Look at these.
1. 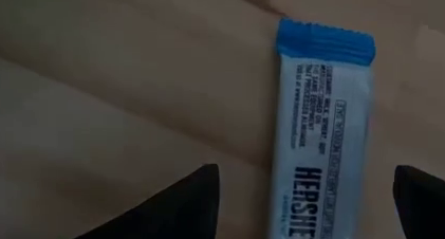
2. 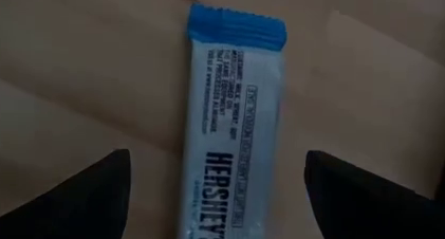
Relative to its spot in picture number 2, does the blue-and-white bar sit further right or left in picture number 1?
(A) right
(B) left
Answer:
A
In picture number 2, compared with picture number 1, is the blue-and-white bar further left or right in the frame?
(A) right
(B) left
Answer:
B
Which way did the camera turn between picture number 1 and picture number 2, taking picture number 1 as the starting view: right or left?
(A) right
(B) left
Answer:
A
